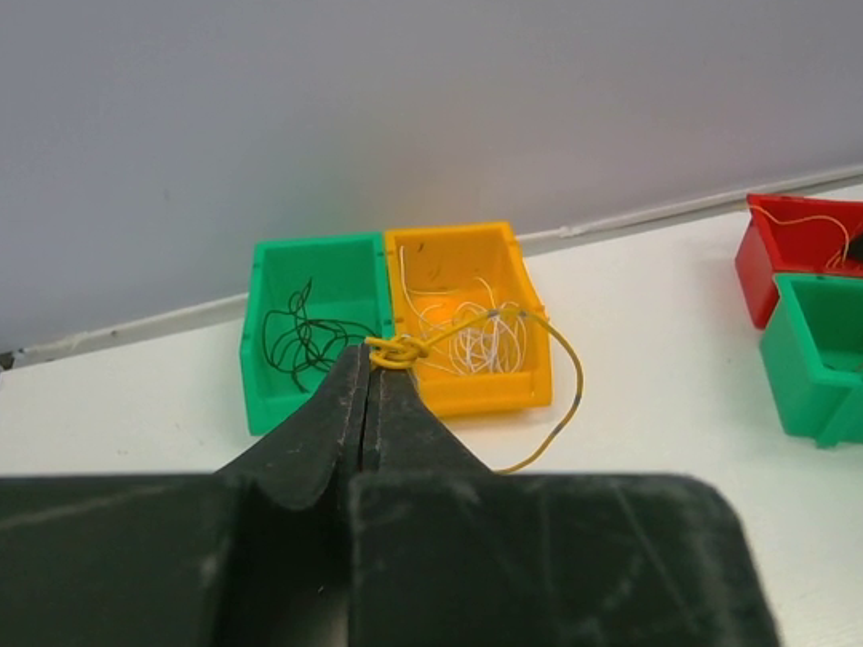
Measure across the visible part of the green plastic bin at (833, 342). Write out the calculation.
Actual size ≈ 13.6 cm
Opposite edges: (833, 277), (833, 444)
Size in the image = 444 − 277 = 167 px
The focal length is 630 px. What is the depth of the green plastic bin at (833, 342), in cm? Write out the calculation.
Distance = focal length × actual size / size in the image = 630 × 13.6 / 167 = 51.3 cm
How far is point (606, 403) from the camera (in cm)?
52.3
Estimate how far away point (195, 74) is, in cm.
50.9
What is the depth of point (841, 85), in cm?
69.9
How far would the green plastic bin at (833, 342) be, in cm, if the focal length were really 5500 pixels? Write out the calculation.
Distance = focal length × actual size / size in the image = 5500 × 13.6 / 167 = 447.9 cm
